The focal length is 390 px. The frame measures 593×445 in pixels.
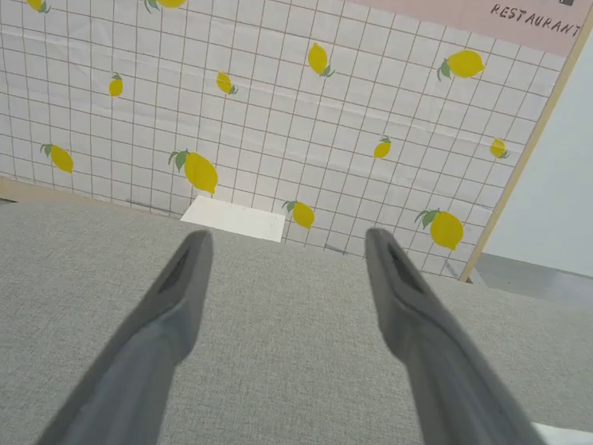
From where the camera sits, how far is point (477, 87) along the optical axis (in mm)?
777

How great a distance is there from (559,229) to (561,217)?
3.8 cm

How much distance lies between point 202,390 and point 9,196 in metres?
1.000

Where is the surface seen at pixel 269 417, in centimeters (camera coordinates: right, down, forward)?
(-1.6, 11.4, 22.8)

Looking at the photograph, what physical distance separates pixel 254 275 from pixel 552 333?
0.951 feet

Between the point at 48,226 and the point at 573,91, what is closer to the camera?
the point at 48,226

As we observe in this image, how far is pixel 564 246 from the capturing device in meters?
1.138

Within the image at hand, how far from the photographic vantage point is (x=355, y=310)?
0.336 meters

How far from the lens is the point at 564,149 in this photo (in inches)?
39.72

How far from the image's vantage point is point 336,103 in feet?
2.642

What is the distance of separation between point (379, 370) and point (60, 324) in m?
0.222

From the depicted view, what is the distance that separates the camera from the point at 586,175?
1038 millimetres

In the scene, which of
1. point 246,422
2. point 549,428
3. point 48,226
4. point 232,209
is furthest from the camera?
point 232,209

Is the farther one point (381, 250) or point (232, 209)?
point (232, 209)

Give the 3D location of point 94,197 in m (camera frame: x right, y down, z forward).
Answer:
(-0.503, -0.065, 0.933)

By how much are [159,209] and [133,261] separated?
2.124ft

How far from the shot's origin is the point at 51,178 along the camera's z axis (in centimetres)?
92.3

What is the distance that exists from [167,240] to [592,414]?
14.62 inches

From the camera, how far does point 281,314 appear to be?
307mm

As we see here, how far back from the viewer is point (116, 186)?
0.923m

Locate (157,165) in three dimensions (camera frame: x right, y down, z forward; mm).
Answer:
(-328, -135, 892)

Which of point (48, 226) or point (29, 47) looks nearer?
point (48, 226)

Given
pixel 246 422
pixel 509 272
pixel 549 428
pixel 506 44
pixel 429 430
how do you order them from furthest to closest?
1. pixel 509 272
2. pixel 506 44
3. pixel 549 428
4. pixel 246 422
5. pixel 429 430
